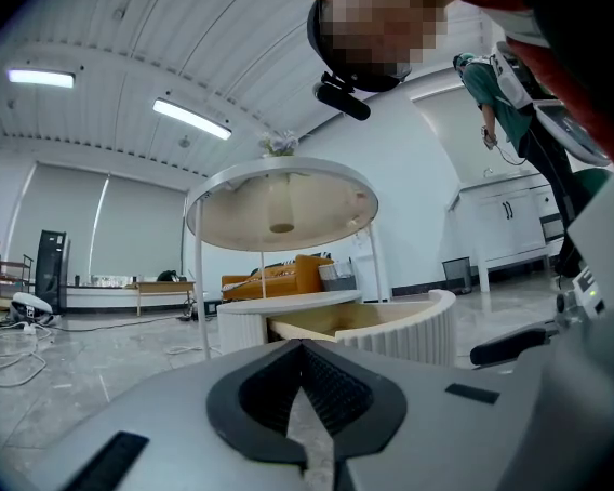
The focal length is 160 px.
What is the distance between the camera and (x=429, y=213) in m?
1.479

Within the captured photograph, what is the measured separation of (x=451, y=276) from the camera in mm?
1068

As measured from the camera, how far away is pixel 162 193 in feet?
8.302

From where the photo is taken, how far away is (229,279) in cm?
242.8

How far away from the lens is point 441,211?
1.410 m

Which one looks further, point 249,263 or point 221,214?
point 249,263

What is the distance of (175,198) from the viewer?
2.736 meters

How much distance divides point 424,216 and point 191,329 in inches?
89.46

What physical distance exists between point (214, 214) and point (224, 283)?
7.782 feet

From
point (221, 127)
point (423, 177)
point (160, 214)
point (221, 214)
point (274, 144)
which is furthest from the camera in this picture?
point (160, 214)

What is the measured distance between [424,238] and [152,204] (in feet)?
13.928

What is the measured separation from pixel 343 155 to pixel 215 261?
3.035 m

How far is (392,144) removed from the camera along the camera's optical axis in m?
1.750

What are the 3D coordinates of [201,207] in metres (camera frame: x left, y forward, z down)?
(0.217, 0.302, -0.083)

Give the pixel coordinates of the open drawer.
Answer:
(391, 323)

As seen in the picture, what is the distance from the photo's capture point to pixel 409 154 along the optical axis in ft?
5.371

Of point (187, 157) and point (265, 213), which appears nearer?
point (265, 213)

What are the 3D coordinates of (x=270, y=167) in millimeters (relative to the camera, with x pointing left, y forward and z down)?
(60, 259, -132)
